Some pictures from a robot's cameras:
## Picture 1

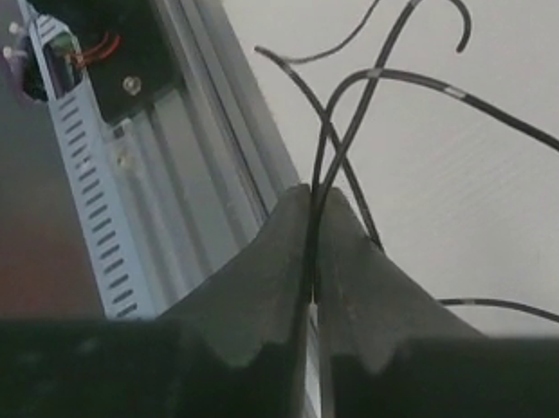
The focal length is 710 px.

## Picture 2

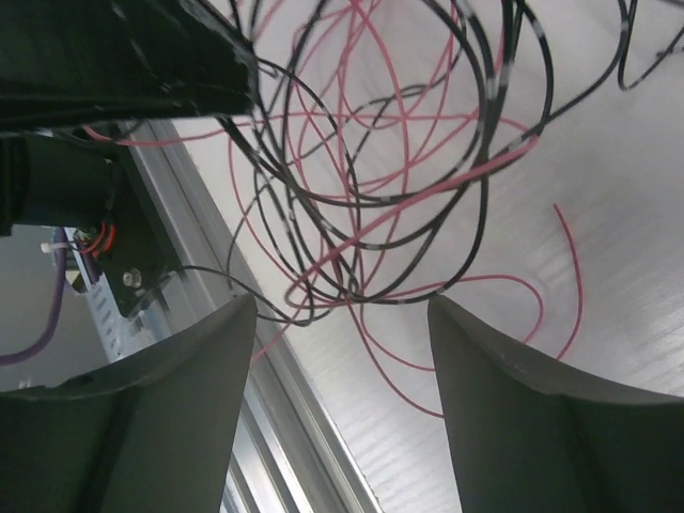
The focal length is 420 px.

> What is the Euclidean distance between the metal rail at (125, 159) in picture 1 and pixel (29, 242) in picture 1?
roughly 10.1cm
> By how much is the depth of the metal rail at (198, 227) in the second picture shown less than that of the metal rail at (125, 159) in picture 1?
24.9cm
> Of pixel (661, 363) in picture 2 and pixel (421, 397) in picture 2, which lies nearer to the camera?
pixel (661, 363) in picture 2
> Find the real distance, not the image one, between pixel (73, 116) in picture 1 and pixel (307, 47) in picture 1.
roughly 20.4cm
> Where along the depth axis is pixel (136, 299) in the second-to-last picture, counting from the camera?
roughly 49.0cm
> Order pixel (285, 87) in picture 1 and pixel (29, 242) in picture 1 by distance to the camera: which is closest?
pixel (285, 87) in picture 1
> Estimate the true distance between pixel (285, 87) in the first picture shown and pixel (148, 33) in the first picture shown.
roughly 12.8cm
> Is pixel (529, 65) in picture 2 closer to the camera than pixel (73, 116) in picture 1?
yes
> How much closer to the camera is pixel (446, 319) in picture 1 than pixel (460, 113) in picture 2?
9.4cm
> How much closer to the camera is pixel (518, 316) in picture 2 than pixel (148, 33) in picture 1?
36.2cm
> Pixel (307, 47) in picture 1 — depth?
roughly 46.7cm
